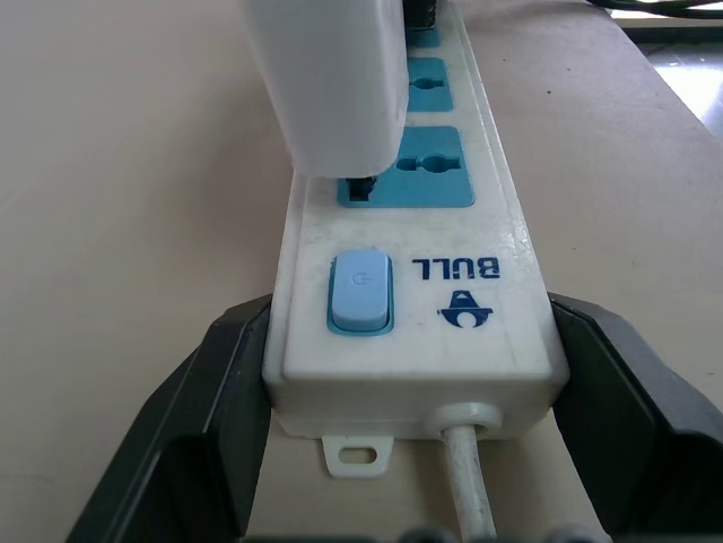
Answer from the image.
Q: Does the charger fail to be nearer the lens than the socket?
A: No.
Q: Once the picture is rotated 180 degrees, which would have the smaller top-origin y pixel value, the blue switch or the charger?
A: The blue switch.
